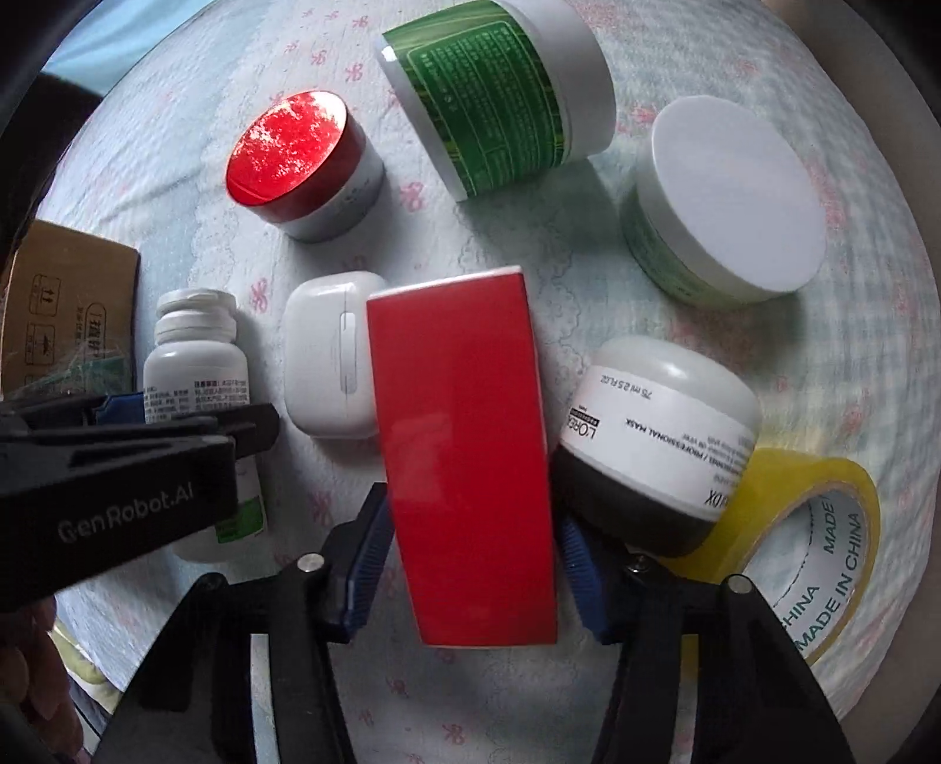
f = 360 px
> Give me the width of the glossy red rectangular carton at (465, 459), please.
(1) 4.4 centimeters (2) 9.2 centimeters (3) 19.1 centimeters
(1) 4.4 centimeters
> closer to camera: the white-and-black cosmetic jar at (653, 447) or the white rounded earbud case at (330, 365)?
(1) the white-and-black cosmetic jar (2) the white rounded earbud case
(1) the white-and-black cosmetic jar
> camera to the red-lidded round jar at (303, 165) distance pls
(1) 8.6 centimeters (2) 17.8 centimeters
(1) 8.6 centimeters
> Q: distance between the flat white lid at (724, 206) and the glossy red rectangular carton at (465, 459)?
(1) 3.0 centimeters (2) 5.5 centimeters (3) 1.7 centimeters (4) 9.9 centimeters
(4) 9.9 centimeters
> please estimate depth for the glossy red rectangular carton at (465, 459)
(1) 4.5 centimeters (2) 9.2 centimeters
(2) 9.2 centimeters
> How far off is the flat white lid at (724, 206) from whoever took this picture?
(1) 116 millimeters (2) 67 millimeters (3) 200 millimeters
(2) 67 millimeters
